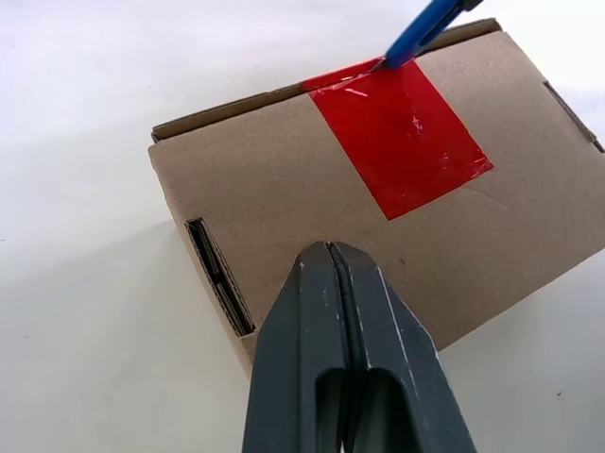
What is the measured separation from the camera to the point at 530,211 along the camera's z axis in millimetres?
117

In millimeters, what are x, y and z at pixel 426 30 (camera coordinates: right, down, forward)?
(41, -64, 120)

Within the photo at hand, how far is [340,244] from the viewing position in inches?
3.89

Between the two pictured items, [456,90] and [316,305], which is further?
[456,90]

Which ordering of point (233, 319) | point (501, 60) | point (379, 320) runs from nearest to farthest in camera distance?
point (379, 320) < point (233, 319) < point (501, 60)

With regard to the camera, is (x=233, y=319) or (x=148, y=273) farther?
(x=148, y=273)

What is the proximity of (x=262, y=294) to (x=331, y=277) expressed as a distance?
31mm

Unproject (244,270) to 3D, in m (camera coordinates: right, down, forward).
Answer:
(-0.015, 0.012, 0.100)

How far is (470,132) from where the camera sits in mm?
124

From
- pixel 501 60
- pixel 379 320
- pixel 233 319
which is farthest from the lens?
pixel 501 60

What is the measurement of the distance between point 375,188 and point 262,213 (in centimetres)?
3.5

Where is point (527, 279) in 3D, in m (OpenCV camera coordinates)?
(0.066, 0.016, 0.109)

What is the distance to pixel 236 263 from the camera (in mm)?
101

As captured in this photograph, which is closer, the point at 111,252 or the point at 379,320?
the point at 379,320

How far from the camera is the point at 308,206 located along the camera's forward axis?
0.355ft

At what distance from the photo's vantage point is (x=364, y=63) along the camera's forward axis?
0.13 m

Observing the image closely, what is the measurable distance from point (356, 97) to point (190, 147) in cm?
5.6

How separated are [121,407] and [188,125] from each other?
0.326 feet

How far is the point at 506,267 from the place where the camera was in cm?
10.9

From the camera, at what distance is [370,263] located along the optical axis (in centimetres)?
8.4

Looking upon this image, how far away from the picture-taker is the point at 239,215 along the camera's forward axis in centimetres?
10.5

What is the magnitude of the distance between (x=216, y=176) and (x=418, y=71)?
8.0cm

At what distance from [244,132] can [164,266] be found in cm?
6.6
